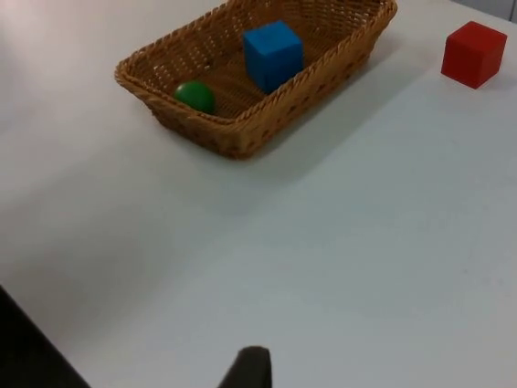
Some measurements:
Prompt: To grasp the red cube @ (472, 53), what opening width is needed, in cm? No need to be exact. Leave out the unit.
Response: 7

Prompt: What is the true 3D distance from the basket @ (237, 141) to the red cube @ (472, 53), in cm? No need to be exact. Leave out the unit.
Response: 29

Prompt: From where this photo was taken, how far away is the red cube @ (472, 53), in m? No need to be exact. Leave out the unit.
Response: 0.62

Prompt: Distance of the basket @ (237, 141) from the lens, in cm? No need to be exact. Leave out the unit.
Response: 55

